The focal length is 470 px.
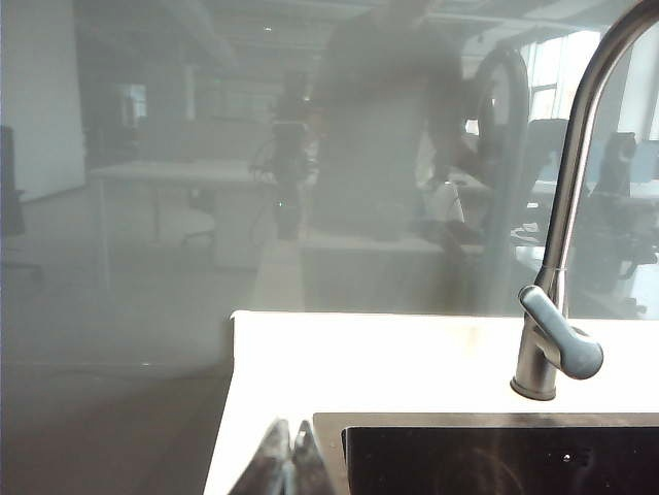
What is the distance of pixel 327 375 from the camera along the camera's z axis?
525 mm

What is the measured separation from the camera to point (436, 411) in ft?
1.50

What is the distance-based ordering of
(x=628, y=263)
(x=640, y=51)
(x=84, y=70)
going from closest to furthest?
(x=84, y=70) → (x=640, y=51) → (x=628, y=263)

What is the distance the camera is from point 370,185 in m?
0.52

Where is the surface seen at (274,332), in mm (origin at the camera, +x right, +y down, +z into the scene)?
(-73, 95, 529)

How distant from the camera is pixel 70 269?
1.634 ft

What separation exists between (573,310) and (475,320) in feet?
0.46

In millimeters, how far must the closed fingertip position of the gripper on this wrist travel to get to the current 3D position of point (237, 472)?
308

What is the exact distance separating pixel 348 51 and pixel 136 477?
0.55 meters

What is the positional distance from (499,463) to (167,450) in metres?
0.38

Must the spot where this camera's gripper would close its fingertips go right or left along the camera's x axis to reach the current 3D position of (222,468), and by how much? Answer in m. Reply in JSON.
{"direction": "left", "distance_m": 0.081}

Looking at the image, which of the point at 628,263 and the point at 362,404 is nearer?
the point at 362,404

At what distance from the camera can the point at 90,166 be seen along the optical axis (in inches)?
18.72

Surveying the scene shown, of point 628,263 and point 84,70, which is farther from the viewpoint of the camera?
point 628,263

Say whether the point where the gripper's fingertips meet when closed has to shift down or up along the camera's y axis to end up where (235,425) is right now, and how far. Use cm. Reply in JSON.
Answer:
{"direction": "down", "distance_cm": 12.1}

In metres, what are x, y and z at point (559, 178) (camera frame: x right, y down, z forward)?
(0.220, -0.069, 0.467)

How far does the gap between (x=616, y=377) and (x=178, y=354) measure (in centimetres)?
52.0

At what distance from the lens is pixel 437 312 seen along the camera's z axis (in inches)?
22.62

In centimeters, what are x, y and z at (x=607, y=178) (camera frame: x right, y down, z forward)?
(32.1, -8.3, 56.2)

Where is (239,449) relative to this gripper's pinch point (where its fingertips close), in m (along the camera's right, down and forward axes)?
(-0.073, 0.129, 0.296)

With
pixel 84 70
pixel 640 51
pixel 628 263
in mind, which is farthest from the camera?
pixel 628 263

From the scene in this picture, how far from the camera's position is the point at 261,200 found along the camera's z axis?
508 millimetres

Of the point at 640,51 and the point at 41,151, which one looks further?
the point at 640,51

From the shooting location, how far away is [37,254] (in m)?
0.49

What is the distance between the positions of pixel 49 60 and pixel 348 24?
290 millimetres

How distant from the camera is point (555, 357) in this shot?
448 mm

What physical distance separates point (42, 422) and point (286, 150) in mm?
415
